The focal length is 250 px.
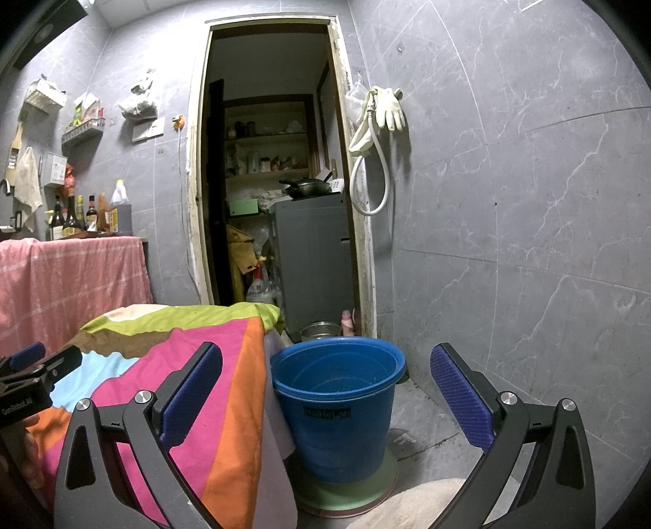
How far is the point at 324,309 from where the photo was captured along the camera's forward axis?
1.456 m

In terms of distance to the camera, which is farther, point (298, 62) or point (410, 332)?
point (298, 62)

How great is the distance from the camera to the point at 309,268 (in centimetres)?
141.0

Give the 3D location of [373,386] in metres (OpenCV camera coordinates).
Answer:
(0.077, 0.175, 0.345)

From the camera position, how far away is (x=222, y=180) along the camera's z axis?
1.777 meters

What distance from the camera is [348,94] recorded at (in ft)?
3.025

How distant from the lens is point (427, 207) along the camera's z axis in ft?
2.523

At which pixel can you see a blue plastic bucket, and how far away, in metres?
(340, 403), 0.338 metres

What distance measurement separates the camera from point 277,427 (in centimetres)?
36.1

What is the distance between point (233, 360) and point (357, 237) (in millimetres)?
873

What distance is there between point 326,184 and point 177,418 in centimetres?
165.8

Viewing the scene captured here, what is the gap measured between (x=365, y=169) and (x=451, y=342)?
776mm

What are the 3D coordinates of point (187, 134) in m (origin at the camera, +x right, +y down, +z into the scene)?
(-0.584, -0.589, 0.850)

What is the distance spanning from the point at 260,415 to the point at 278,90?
258.6 centimetres

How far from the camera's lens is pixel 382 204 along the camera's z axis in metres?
0.969

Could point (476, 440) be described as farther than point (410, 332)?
No

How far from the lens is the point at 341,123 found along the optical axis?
1.041 metres

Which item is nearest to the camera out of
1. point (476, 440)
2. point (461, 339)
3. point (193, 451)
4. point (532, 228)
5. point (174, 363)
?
point (476, 440)
